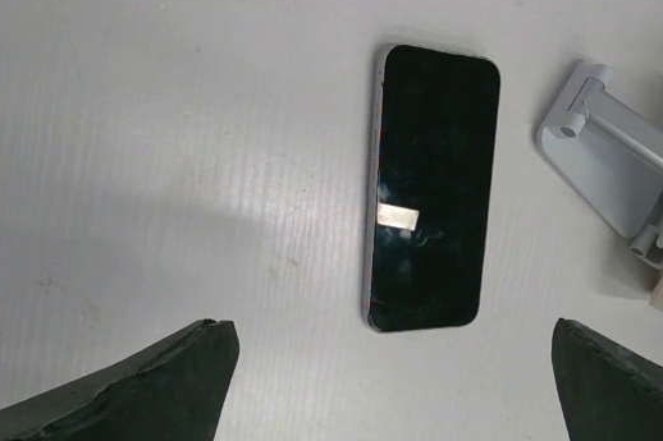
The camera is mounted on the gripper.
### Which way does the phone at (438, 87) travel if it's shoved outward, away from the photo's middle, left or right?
right

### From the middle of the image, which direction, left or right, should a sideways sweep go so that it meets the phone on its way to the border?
right

